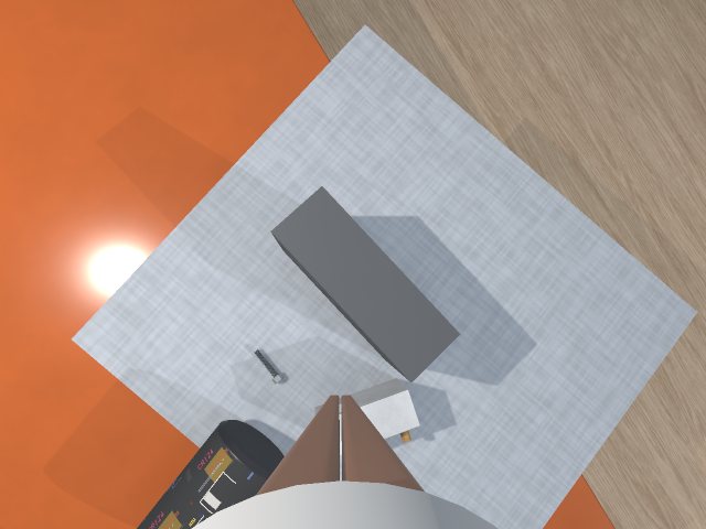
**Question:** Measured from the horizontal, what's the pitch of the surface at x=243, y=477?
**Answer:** 3°.

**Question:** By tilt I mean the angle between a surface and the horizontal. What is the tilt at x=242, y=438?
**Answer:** 90°.

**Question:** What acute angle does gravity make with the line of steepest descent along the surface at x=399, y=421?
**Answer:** 90°.

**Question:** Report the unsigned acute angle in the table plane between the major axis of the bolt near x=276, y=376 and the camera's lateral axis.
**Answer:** 51°.

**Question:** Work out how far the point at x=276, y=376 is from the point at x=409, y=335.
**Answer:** 15.2 centimeters.

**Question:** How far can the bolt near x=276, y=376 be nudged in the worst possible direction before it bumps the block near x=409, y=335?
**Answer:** 7.8 centimeters.

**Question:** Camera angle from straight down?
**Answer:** 7°.

